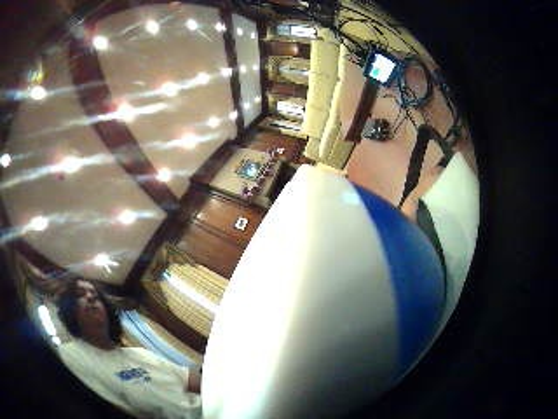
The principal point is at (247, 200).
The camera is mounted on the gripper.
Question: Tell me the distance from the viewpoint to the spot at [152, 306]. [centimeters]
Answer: 281.2

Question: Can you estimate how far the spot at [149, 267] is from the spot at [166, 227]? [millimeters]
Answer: 1494

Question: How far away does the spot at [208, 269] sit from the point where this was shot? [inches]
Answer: 130.8

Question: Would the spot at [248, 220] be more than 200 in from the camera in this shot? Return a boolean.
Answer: False

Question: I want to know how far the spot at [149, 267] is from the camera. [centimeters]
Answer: 347.2

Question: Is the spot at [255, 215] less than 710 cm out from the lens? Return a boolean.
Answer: True

